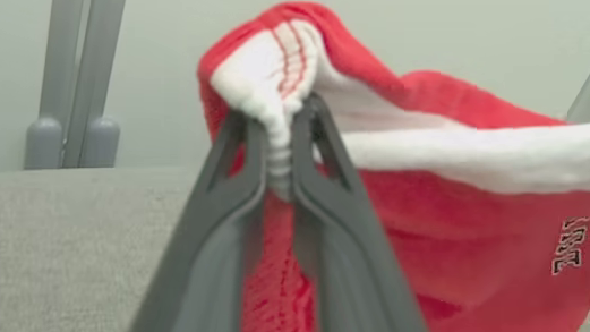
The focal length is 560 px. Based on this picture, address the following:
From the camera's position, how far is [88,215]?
0.354 m

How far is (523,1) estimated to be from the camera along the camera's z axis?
0.920 m

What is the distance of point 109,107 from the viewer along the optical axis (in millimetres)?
681

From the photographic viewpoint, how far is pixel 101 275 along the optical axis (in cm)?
31.1

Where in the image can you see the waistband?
[276,86]

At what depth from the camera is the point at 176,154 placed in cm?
77.0

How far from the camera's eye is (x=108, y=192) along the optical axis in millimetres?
384

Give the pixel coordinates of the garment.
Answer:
[496, 235]

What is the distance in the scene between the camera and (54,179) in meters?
0.387

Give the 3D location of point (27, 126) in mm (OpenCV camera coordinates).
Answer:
(-319, -47, 645)

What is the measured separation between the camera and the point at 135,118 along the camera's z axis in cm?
70.6
